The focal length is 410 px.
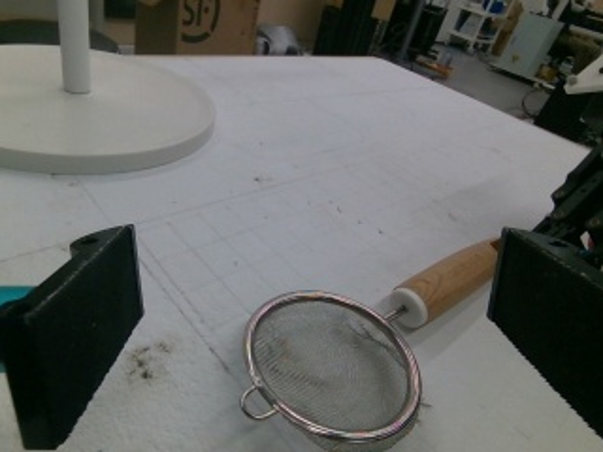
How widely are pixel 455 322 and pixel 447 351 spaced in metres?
0.023

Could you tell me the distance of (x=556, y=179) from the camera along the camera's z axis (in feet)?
1.465

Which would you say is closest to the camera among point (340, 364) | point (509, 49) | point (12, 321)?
point (12, 321)

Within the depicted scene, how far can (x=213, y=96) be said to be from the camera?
38.9 cm

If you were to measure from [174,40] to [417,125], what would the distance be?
1.508 metres

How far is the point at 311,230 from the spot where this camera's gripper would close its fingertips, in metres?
0.138

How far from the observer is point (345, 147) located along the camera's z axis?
0.369 metres

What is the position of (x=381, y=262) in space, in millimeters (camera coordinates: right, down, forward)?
(47, 22, 245)

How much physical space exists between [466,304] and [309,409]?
0.121m

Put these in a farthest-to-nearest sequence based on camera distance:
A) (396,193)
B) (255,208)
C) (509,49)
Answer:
1. (509,49)
2. (396,193)
3. (255,208)

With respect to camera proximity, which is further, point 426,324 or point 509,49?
point 509,49

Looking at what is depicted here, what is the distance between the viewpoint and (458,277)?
8.66 inches

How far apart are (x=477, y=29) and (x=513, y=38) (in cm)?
49.2

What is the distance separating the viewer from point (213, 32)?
1.803 m

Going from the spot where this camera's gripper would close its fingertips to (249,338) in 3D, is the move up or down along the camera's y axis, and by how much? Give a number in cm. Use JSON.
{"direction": "down", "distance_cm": 3.7}

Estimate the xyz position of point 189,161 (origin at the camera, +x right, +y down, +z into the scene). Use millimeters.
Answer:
(-78, -45, 280)

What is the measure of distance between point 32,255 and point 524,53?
17.573ft

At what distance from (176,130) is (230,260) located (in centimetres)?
12.7

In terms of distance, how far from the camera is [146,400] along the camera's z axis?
0.140 metres

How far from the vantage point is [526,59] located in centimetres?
452.4

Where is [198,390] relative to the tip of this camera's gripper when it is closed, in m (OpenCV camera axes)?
(-0.040, 0.054, 0.035)

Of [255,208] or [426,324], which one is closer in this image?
[426,324]

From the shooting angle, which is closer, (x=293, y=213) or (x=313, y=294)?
(x=313, y=294)

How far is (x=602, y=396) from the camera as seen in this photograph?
2.74 inches

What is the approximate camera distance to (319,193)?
0.292 meters

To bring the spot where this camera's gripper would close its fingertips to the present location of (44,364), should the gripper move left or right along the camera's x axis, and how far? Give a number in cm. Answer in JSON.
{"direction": "left", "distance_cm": 4.0}

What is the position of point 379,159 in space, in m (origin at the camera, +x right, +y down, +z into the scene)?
(0.068, -0.059, 0.367)
